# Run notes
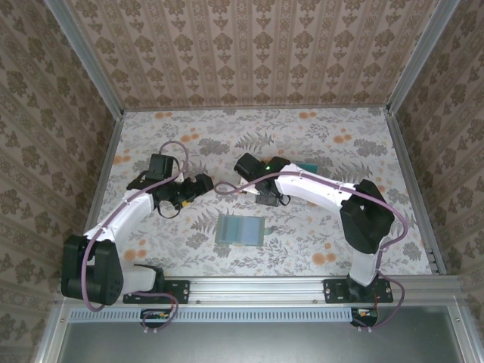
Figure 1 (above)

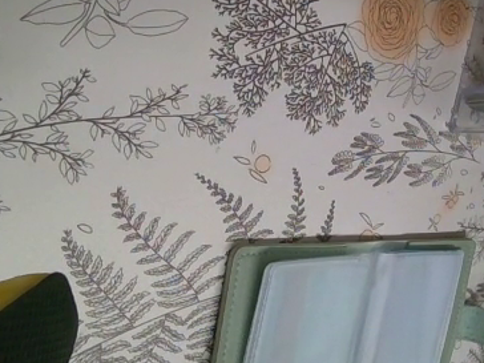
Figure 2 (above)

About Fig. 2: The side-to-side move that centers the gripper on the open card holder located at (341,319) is 1.4 cm right.
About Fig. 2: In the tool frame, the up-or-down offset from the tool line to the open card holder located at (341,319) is 11.5 cm down.
